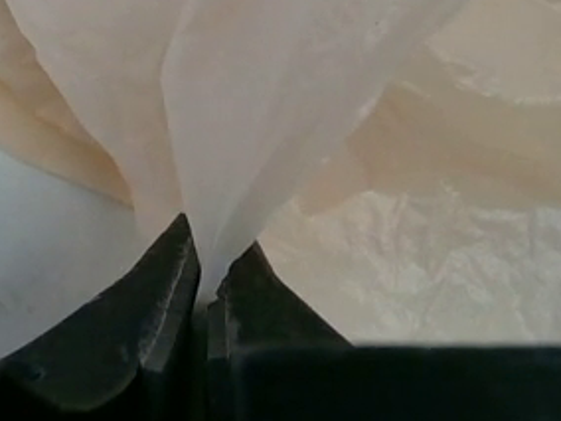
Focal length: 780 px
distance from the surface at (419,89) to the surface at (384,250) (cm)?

Straight line: 4.7 centimetres.

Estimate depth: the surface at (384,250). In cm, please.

The depth is 22.4 centimetres.

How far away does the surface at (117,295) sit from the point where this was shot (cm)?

That's 10.1 centimetres.

